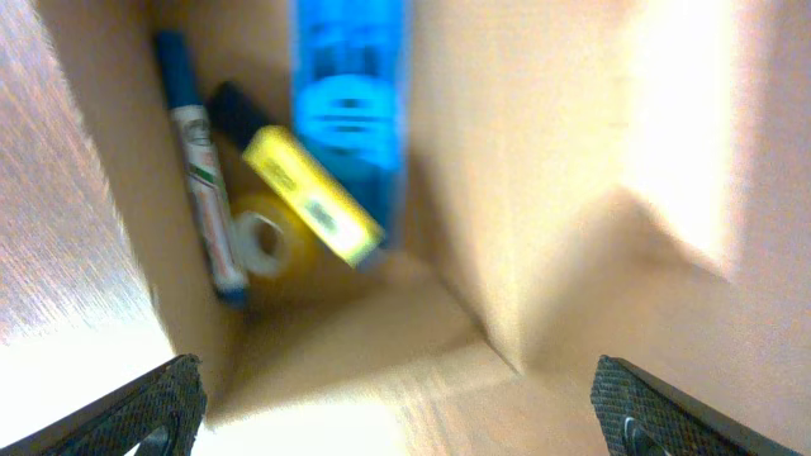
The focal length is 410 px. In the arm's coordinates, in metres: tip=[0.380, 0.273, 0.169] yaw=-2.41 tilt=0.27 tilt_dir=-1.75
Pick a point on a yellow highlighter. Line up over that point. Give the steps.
Yellow highlighter: at (276, 157)
Spot straight below the gripper: (351, 233)
Gap right in the image: about -0.035 m
Gap up in the image: about 0.038 m
Image right, in the arm's axes = (cos(yaw), sin(yaw)) = (cos(-2.41), sin(-2.41)) = (-0.744, -0.668)
Image up, in the arm's axes = (-sin(yaw), cos(yaw)) = (0.668, -0.744)
Move = gap right * image right + gap up * image up = -0.035 * (-0.744, -0.668) + 0.038 * (0.668, -0.744) = (0.051, -0.005) m
New position = tip + move = (0.380, 0.273) + (0.051, -0.005) = (0.431, 0.268) m
Distance to move = sqrt(0.051^2 + (-0.005)^2) = 0.051 m
Already lined up (within 0.02 m)? 0.051 >= 0.02, so no
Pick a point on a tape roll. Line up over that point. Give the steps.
Tape roll: at (274, 240)
Spot straight below the gripper: (351, 233)
Gap right in the image: about -0.041 m
Gap up in the image: about -0.009 m
Image right, in the arm's axes = (cos(yaw), sin(yaw)) = (cos(-2.41), sin(-2.41)) = (-0.744, -0.668)
Image up, in the arm's axes = (-sin(yaw), cos(yaw)) = (0.668, -0.744)
Move = gap right * image right + gap up * image up = -0.041 * (-0.744, -0.668) + (-0.009) * (0.668, -0.744) = (0.024, 0.034) m
New position = tip + move = (0.380, 0.273) + (0.024, 0.034) = (0.404, 0.307) m
Distance to move = sqrt(0.024^2 + 0.034^2) = 0.042 m
Already lined up (within 0.02 m)? 0.042 >= 0.02, so no
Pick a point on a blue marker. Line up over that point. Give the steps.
Blue marker: at (186, 112)
Spot straight below the gripper: (351, 233)
Gap right in the image: about -0.079 m
Gap up in the image: about 0.060 m
Image right, in the arm's axes = (cos(yaw), sin(yaw)) = (cos(-2.41), sin(-2.41)) = (-0.744, -0.668)
Image up, in the arm's axes = (-sin(yaw), cos(yaw)) = (0.668, -0.744)
Move = gap right * image right + gap up * image up = -0.079 * (-0.744, -0.668) + 0.060 * (0.668, -0.744) = (0.099, 0.008) m
New position = tip + move = (0.380, 0.273) + (0.099, 0.008) = (0.479, 0.281) m
Distance to move = sqrt(0.099^2 + 0.008^2) = 0.099 m
Already lined up (within 0.02 m)? 0.099 >= 0.02, so no
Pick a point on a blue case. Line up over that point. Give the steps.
Blue case: at (350, 32)
Spot straight below the gripper: (351, 233)
Gap right in the image: about 0.006 m
Gap up in the image: about 0.101 m
Image right, in the arm's axes = (cos(yaw), sin(yaw)) = (cos(-2.41), sin(-2.41)) = (-0.744, -0.668)
Image up, in the arm's axes = (-sin(yaw), cos(yaw)) = (0.668, -0.744)
Move = gap right * image right + gap up * image up = 0.006 * (-0.744, -0.668) + 0.101 * (0.668, -0.744) = (0.063, -0.079) m
New position = tip + move = (0.380, 0.273) + (0.063, -0.079) = (0.443, 0.194) m
Distance to move = sqrt(0.063^2 + (-0.079)^2) = 0.101 m
Already lined up (within 0.02 m)? 0.101 >= 0.02, so no
